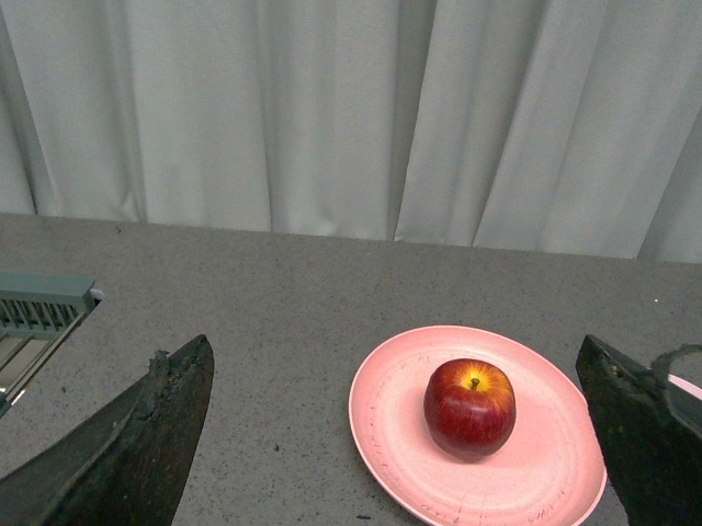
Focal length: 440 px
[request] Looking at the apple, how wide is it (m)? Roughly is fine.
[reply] I'd put it at 0.07 m.
